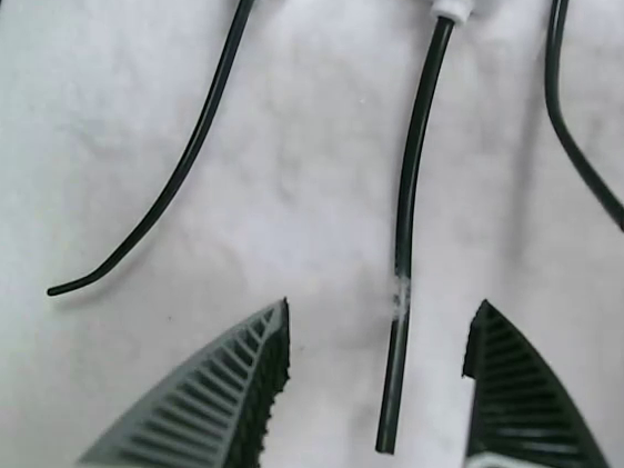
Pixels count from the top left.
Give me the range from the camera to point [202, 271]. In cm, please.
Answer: 16.2 cm
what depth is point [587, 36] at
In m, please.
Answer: 0.140 m
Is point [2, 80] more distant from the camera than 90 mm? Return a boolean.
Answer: true
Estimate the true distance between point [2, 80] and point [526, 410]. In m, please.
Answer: 0.195 m
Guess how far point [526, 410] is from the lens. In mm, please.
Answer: 93 mm
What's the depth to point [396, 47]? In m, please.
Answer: 0.151 m
